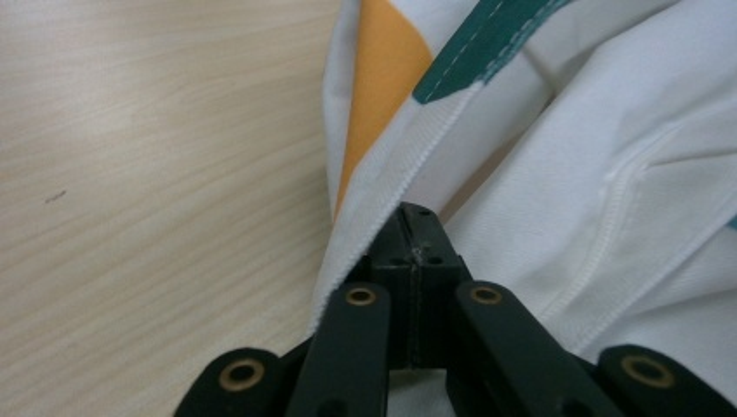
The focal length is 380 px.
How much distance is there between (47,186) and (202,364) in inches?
4.81

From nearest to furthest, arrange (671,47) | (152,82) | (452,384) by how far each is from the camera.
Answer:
(452,384)
(671,47)
(152,82)

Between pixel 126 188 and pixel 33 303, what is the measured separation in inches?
2.48

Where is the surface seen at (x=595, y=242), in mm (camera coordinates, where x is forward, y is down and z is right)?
(165, 15, 100)

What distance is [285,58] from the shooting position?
0.273 metres

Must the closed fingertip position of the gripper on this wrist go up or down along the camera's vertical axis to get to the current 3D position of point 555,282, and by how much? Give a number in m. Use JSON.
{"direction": "down", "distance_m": 0.024}

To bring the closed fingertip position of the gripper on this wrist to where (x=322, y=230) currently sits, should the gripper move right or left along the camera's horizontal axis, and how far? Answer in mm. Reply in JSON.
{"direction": "left", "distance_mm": 34}

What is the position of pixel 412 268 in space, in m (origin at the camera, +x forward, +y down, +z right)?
(0.081, 0.013, 0.009)

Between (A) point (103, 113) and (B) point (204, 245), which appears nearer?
(B) point (204, 245)

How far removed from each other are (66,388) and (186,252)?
0.065 metres

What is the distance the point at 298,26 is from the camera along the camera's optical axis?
29.8 centimetres

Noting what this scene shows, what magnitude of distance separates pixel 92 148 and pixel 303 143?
112mm

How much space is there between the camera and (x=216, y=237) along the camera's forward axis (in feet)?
0.601

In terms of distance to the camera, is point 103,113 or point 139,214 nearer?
point 139,214

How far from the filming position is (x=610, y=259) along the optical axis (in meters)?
0.164

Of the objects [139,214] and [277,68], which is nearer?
[139,214]

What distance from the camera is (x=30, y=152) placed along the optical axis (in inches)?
7.63

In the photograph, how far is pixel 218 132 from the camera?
0.222 meters

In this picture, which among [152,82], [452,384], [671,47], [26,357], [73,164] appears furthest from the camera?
[152,82]

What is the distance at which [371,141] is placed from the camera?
100 millimetres

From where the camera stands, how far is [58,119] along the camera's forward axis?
0.684 ft

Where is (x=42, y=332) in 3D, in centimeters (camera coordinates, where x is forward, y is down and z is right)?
(14.8, 4.9, -12.9)

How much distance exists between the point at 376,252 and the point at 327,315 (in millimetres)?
23

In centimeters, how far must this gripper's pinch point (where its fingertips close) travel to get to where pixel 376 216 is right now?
3.2

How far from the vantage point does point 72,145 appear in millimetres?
200

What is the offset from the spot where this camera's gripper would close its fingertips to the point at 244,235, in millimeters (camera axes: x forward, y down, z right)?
(72, 6, -71)

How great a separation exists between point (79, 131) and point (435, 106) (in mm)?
214
